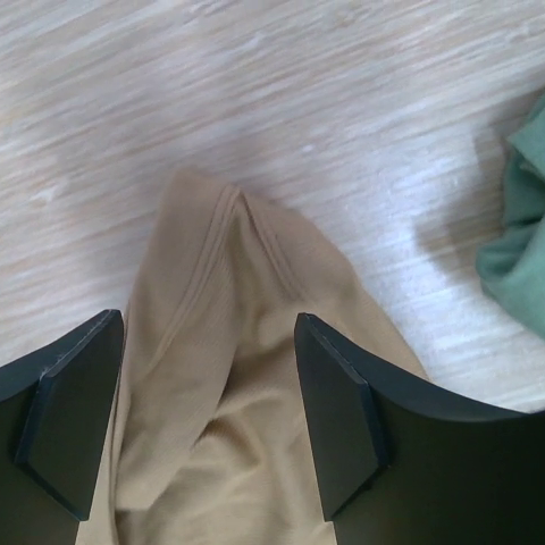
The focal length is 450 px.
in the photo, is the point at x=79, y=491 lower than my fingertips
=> yes
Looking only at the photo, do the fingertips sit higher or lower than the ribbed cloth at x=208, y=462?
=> higher
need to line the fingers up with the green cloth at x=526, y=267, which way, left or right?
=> right
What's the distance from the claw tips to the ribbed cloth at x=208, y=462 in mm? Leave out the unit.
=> 74
